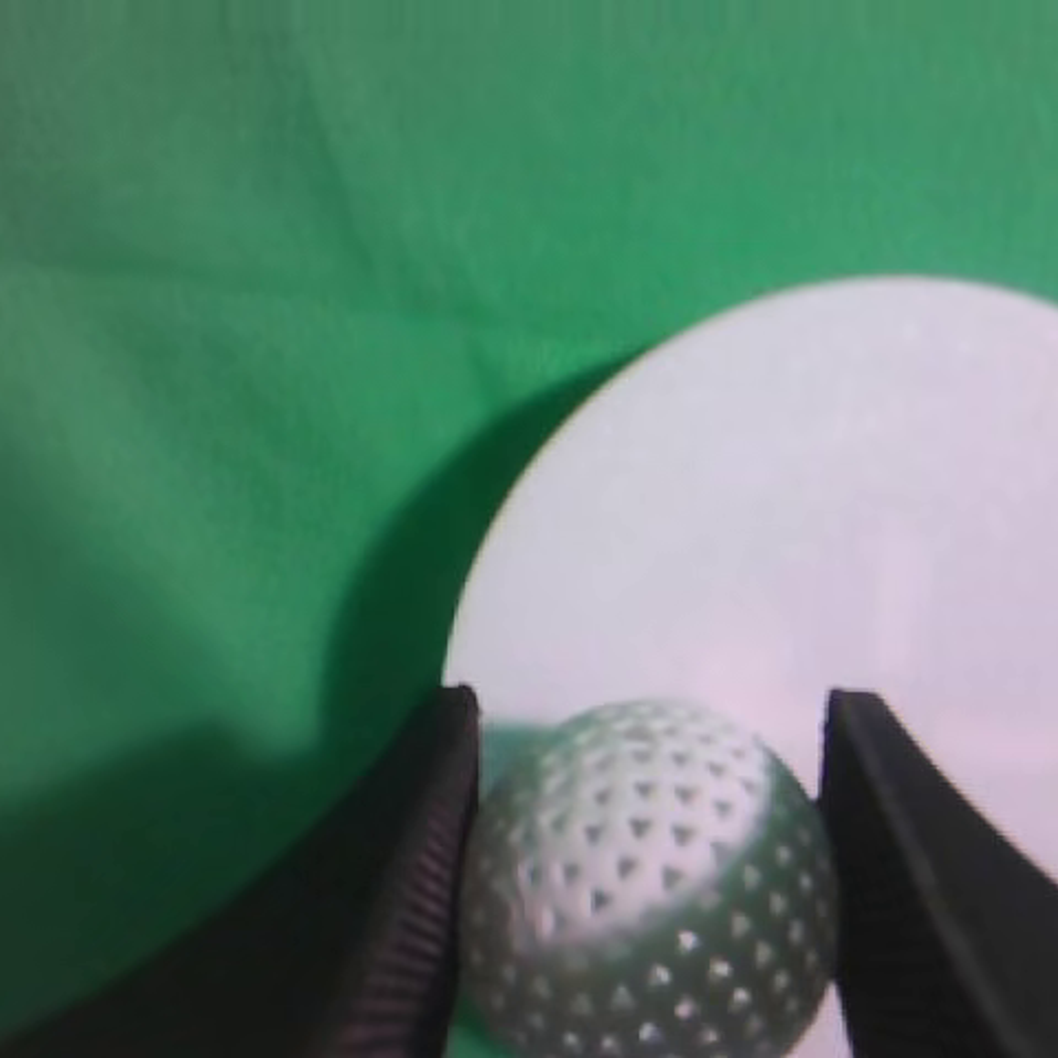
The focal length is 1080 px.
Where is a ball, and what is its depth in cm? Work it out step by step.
Location: (653, 880)
Edge pixels: (466, 879), (834, 879)
Span in the image = 834 − 466 = 368 px
Actual span ≈ 3.5 cm
Distance from the camera = focal length × actual span / span in the image = 1080 × 3.5 / 368 = 10.3 cm
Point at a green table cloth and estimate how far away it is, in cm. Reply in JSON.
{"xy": [199, 329], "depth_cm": 16.5}
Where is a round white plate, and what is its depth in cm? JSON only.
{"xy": [970, 576], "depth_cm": 14.7}
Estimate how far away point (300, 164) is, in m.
0.163
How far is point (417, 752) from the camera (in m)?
0.100
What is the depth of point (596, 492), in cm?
14.5
